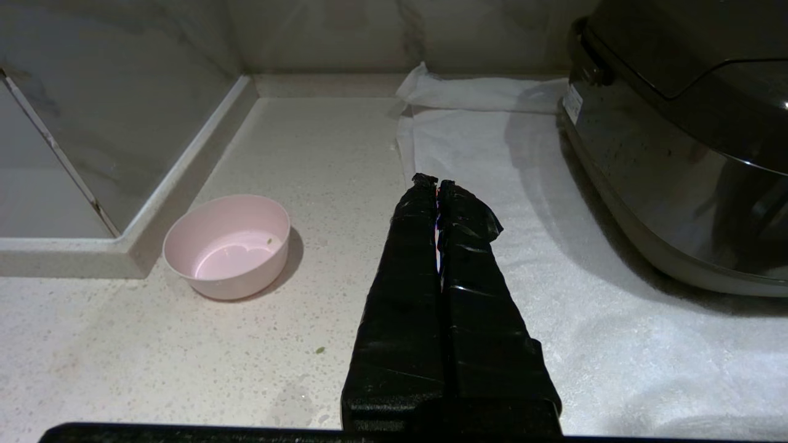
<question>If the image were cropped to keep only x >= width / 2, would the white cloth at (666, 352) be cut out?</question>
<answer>no</answer>
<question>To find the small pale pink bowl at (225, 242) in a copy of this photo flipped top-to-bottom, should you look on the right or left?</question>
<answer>left</answer>
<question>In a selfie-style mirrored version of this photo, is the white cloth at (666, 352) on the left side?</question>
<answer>yes</answer>
